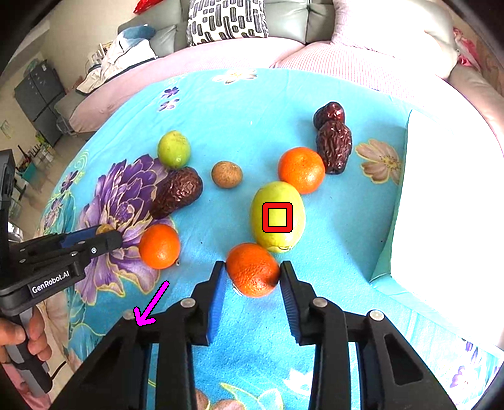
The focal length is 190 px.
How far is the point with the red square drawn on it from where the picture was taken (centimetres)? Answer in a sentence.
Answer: The point with the red square drawn on it lies at roughly 11.8 cm from the camera.
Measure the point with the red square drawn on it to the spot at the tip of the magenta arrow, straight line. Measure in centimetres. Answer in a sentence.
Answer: A string stretched from the point with the red square drawn on it to the spot at the tip of the magenta arrow would measure 9.5 cm.
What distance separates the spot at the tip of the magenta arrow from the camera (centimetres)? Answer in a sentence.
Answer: The spot at the tip of the magenta arrow lies at roughly 6.2 cm from the camera.
